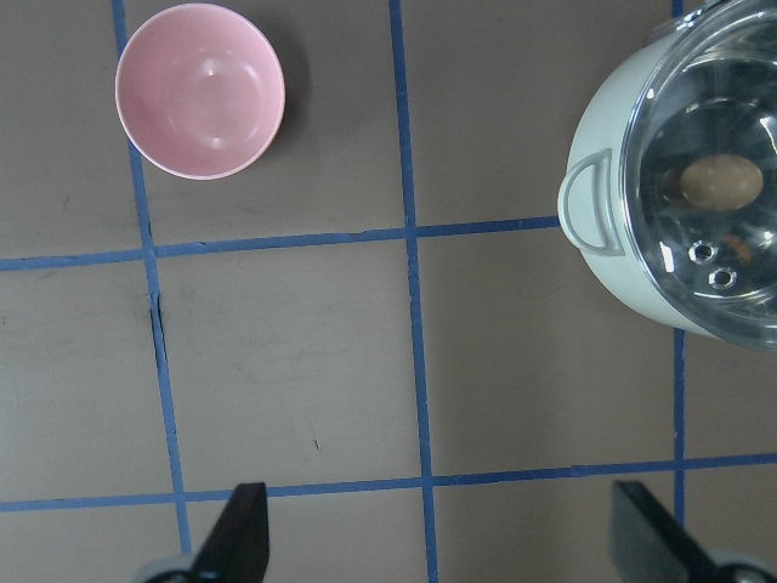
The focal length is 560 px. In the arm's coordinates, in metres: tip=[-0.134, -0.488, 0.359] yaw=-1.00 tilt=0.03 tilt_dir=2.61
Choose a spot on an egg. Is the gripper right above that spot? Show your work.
Egg: pixel (721, 181)
Going straight down, the gripper lands at: (414, 310)
Offset right in the image ≈ 0.231 m
Offset up in the image ≈ 0.108 m
Image right, in the arm's axes = (cos(yaw), sin(yaw)) = (cos(-1.00), sin(-1.00)) = (0.540, -0.841)
Image up, in the arm's axes = (-sin(yaw), cos(yaw)) = (0.841, 0.540)
Move = offset right × image right + offset up × image up = 0.231 × (0.540, -0.841) + 0.108 × (0.841, 0.540) = (0.216, -0.136) m
Goal = tip + move = (-0.134, -0.488) + (0.216, -0.136) = (0.082, -0.624) m
Length of the move = √(0.216² + (-0.136)²) = 0.255 m
Lined up (within 0.02 m)? 0.255 ≥ 0.02, so no
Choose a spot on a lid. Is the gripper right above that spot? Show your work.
Lid: pixel (699, 145)
Going straight down, the gripper lands at: (414, 310)
Offset right in the image ≈ 0.231 m
Offset up in the image ≈ 0.140 m
Image right, in the arm's axes = (cos(yaw), sin(yaw)) = (cos(-1.00), sin(-1.00)) = (0.540, -0.841)
Image up, in the arm's axes = (-sin(yaw), cos(yaw)) = (0.841, 0.540)
Move = offset right × image right + offset up × image up = 0.231 × (0.540, -0.841) + 0.140 × (0.841, 0.540) = (0.242, -0.119) m
Goal = tip + move = (-0.134, -0.488) + (0.242, -0.119) = (0.108, -0.607) m
Length of the move = √(0.242² + (-0.119)²) = 0.270 m
Lined up (within 0.02 m)? 0.270 ≥ 0.02, so no
